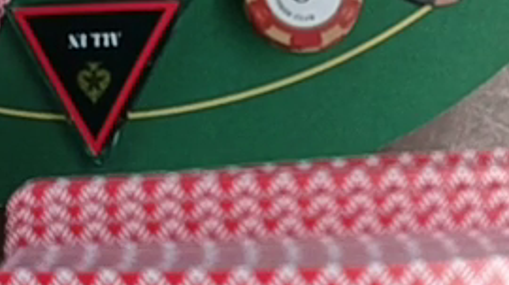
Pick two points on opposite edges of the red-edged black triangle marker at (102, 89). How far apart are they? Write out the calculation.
True size ≈ 5.2 cm
Edge pixels: (97, 2), (107, 149)
Size in pixels = √((107 − 97)² + (149 − 2)²) = 147 px
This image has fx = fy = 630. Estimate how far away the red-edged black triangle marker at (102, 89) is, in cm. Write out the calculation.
Distance = focal length × true size / size in pixels = 630 × 5.2 / 147 = 22.3 cm
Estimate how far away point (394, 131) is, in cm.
23.4
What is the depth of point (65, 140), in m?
0.22
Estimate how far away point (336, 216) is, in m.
0.06
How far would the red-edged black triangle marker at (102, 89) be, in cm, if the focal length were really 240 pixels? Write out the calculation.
Distance = focal length × true size / size in pixels = 240 × 5.2 / 147 = 8.5 cm
